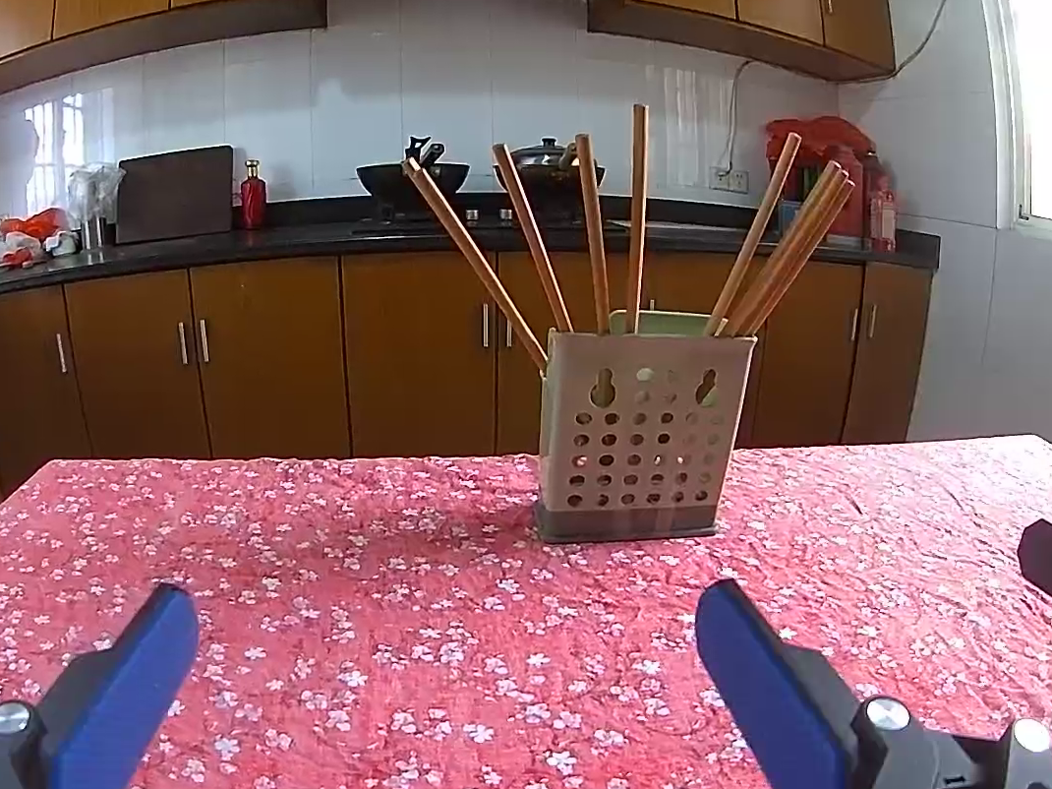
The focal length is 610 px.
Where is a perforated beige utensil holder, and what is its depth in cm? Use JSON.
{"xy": [639, 422], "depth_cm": 36.1}
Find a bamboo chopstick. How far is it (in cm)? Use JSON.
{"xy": [557, 311], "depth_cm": 33.1}
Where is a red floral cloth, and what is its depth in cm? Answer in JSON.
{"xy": [448, 786], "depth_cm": 21.4}
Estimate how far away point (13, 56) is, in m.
1.231
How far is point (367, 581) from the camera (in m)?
0.352
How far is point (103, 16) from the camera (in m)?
1.234
